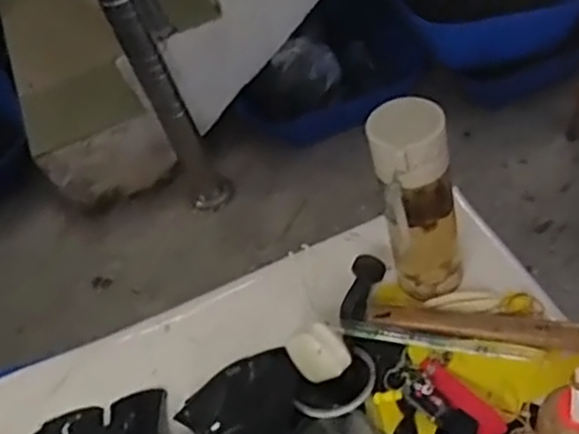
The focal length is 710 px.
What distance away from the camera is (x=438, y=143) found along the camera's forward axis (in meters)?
0.573

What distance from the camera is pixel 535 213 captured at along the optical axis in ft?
5.036

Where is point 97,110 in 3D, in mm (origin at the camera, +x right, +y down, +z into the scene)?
(-470, -267, 1880)

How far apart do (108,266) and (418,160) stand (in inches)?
51.58

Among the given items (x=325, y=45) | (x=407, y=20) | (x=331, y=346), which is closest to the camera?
(x=331, y=346)

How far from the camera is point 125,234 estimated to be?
5.924 feet

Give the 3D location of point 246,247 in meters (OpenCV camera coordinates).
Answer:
(-0.097, 0.073, 1.718)

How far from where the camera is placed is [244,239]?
173.4 centimetres

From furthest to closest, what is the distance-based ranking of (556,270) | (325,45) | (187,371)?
(325,45)
(556,270)
(187,371)

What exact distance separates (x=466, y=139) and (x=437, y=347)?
1.198 m

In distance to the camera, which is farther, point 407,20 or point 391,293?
point 407,20

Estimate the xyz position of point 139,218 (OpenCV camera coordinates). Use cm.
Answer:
(-36.0, 0.3, 183.5)

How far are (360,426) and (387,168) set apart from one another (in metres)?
0.230

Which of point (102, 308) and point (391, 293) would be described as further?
point (102, 308)

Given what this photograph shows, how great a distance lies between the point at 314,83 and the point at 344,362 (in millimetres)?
1326

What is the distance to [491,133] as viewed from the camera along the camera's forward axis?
1.752m

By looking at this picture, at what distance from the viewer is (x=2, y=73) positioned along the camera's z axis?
2209mm

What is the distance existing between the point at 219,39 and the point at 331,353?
4.103 feet

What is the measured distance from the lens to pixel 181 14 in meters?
1.693

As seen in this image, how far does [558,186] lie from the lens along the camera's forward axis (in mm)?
1587

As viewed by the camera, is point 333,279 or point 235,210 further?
point 235,210

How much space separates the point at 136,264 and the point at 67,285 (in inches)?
6.40

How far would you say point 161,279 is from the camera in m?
1.709
